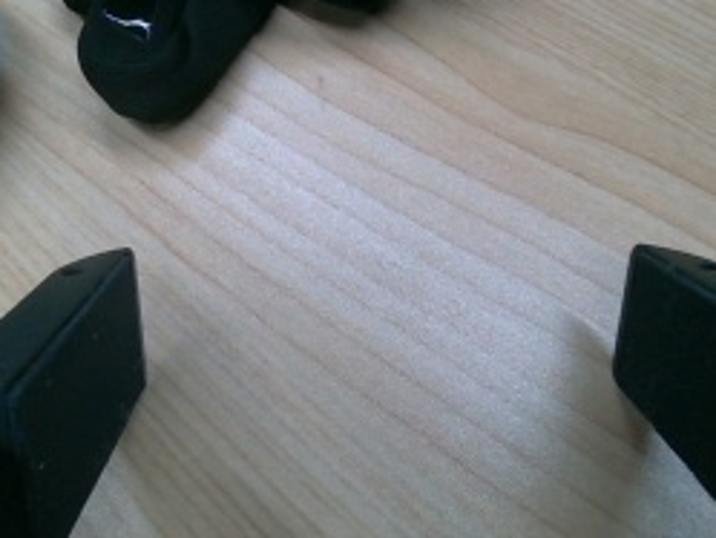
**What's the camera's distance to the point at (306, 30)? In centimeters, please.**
The distance between the lens and the point at (306, 30) is 13.8 centimetres.

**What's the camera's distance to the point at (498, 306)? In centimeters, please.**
The distance between the lens and the point at (498, 306) is 11.2 centimetres.

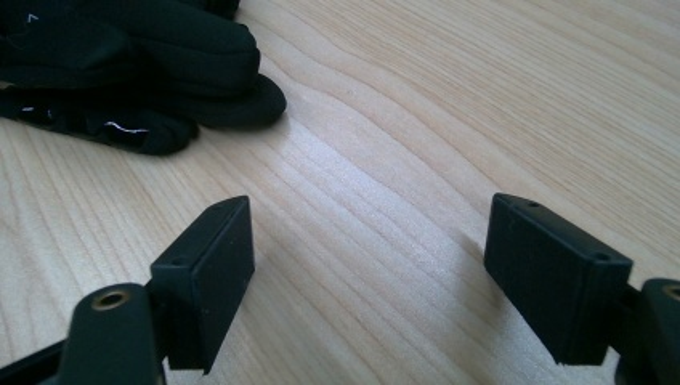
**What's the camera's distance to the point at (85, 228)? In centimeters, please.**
The distance between the lens and the point at (85, 228) is 11.1 centimetres.

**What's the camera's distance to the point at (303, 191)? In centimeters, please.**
The distance between the lens and the point at (303, 191) is 11.7 centimetres.

